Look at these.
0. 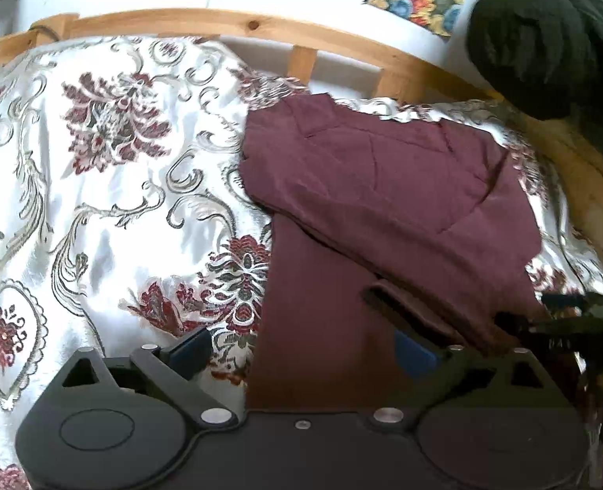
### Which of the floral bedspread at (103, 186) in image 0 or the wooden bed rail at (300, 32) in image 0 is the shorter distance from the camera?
The floral bedspread is the nearer one.

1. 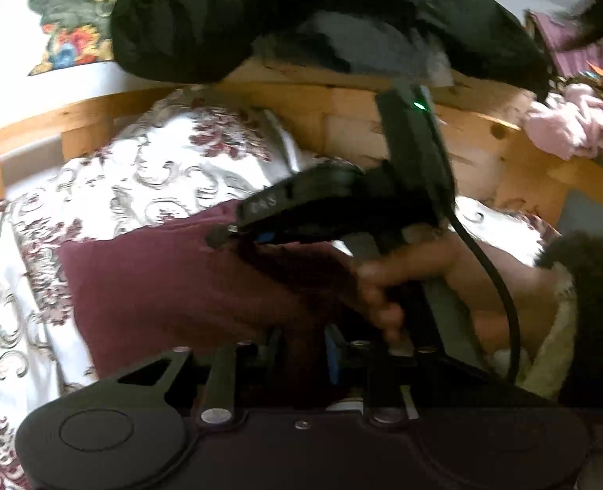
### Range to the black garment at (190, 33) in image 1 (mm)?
Its depth is about 309 mm.

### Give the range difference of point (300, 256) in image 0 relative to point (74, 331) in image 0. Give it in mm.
It's 103 mm deeper.

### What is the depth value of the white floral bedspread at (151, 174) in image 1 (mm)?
I'd say 391 mm.

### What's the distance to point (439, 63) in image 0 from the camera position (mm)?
It's roughly 542 mm from the lens.

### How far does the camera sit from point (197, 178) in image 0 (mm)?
I'd say 276 mm.

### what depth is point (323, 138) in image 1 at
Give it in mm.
529 mm.

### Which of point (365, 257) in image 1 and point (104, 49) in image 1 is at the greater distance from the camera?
Point (104, 49) in image 1 is the more distant one.

